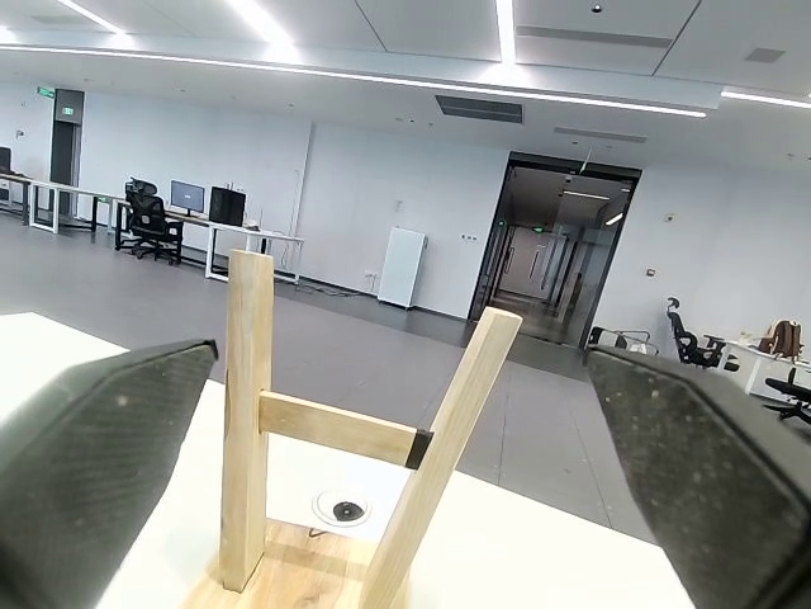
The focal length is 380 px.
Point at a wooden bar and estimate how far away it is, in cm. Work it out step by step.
Position in the image: (285, 415)
Opposite edges: (261, 409), (410, 447)
Span in the image = sqrt((410 - 261)^2 + (447 - 409)^2) = 154 px
Real span: about 10.3 cm
Distance = focal length * real span / span in the image = 380 * 10.3 / 154 = 25.4 cm
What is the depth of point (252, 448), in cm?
25.2
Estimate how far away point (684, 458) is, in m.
0.063
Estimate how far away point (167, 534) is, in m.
0.292
